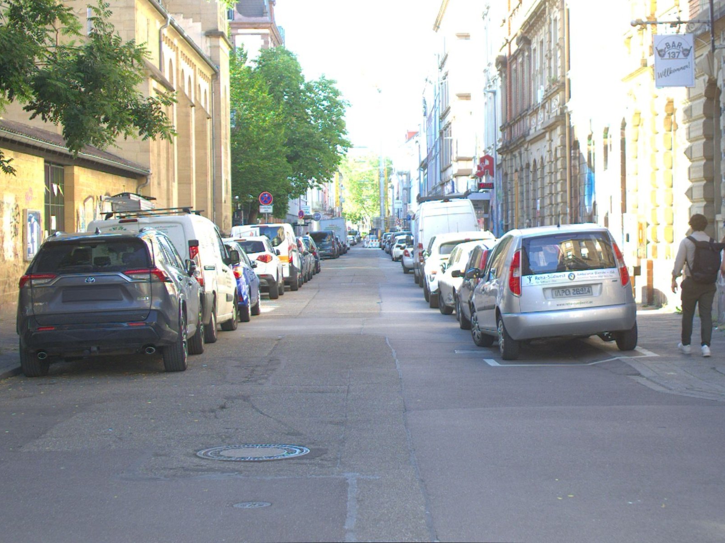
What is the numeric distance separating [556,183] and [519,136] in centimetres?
1138

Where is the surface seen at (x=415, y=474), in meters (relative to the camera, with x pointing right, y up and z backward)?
(0.33, -1.28, -9.79)

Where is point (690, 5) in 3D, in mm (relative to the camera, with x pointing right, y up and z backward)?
(5725, 4618, -26996)

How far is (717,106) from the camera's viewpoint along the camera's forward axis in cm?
2500

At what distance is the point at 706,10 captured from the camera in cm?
2607

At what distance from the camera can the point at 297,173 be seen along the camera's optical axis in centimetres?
7702

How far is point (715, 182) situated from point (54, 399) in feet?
45.4

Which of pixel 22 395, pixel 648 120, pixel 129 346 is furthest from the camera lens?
pixel 648 120

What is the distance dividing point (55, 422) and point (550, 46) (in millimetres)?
39049

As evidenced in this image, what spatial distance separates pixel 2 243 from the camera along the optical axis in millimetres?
28224

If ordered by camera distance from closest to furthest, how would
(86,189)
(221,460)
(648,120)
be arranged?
(221,460) < (648,120) < (86,189)

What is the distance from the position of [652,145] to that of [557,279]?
1338 centimetres

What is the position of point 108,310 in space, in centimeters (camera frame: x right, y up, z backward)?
(-279, -43, -1707)

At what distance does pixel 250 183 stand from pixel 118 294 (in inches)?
2342

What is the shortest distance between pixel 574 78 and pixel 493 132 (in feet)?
105

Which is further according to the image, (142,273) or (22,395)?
(142,273)

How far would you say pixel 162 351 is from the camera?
17.4m

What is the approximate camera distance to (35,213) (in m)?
30.9

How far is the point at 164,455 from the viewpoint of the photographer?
10.8 meters

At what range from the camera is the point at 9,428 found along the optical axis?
12679 millimetres

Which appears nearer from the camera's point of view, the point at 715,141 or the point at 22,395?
the point at 22,395

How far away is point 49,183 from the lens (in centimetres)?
3224

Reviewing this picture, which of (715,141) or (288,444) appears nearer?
(288,444)
